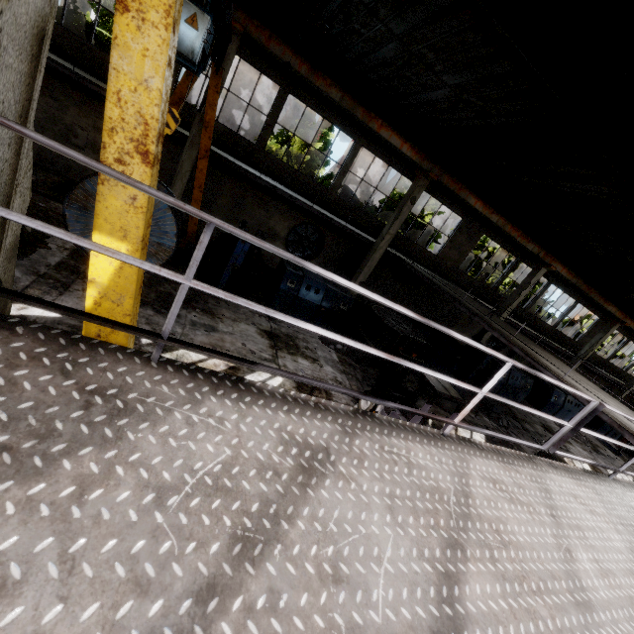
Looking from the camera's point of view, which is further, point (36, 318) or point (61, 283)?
point (61, 283)

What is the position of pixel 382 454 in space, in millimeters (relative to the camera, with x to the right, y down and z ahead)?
(339, 705, 1630)

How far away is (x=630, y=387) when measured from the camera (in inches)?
1089

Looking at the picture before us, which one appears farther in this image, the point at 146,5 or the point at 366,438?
the point at 146,5

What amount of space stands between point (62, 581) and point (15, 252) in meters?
1.49

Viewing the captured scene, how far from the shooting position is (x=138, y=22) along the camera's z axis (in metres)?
2.05

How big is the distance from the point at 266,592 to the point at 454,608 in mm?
713

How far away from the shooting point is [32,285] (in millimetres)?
7137

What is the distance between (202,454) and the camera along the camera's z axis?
1103mm

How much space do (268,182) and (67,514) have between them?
13867 millimetres

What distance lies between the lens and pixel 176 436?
111 cm

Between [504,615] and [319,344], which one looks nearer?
[504,615]

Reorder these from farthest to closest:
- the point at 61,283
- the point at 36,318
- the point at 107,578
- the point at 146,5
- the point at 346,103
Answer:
1. the point at 346,103
2. the point at 61,283
3. the point at 36,318
4. the point at 146,5
5. the point at 107,578

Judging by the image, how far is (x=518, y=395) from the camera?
19.7 m

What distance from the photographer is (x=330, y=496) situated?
1.23m

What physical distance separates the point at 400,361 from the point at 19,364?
1.57 metres

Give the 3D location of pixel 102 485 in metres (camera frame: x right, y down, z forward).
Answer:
(-0.59, 0.46, 0.87)

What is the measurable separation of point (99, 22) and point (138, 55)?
23.2m

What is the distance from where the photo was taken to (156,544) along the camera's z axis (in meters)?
0.82

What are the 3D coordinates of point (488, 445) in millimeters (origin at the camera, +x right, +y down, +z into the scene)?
(1298, 969, 2395)

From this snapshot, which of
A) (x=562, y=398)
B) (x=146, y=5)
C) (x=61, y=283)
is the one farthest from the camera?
(x=562, y=398)

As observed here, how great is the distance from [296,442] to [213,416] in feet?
1.24

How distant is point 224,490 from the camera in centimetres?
103
